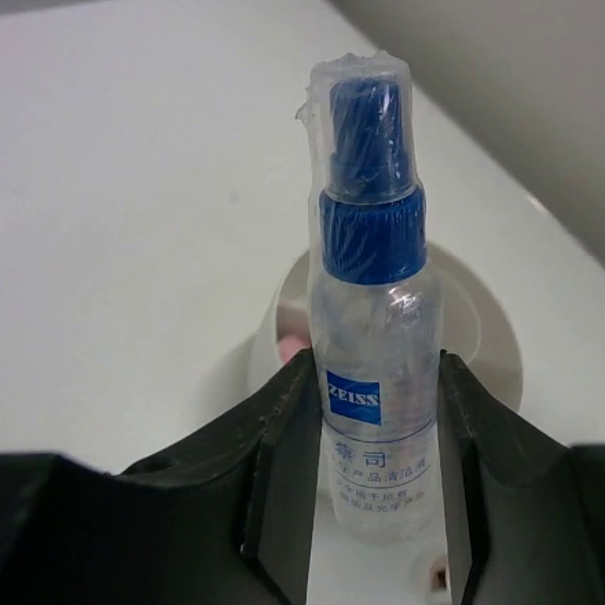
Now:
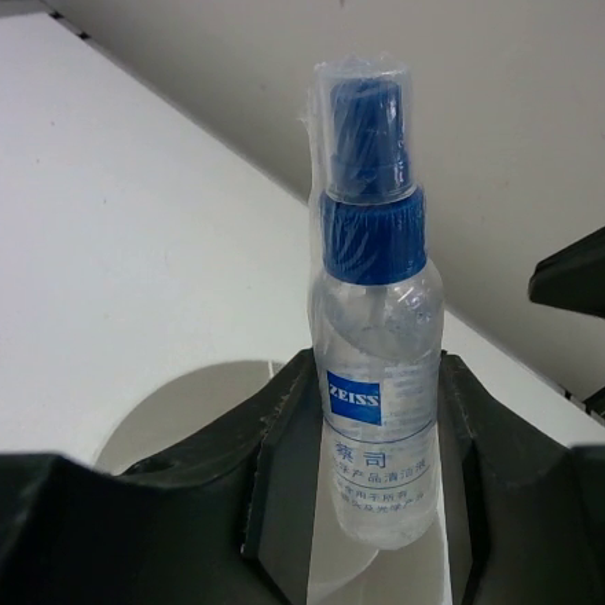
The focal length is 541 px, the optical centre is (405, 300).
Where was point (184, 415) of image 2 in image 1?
hidden
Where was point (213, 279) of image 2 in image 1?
hidden
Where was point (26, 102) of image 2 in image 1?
[270, 39]
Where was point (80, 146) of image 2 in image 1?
[302, 75]
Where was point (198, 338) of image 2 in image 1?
hidden
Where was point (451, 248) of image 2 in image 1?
[602, 197]
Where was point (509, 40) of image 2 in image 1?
out of view
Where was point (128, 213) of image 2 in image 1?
hidden
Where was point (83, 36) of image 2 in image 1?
out of view
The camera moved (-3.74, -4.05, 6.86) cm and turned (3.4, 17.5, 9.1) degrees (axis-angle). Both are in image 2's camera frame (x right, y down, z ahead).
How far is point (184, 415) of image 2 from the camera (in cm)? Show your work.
In image 1: hidden, so can't triangulate
Depth by eye ≈ 23.5 cm
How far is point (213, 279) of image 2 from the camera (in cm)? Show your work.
In image 1: hidden, so can't triangulate
Depth by eye ≈ 38.7 cm
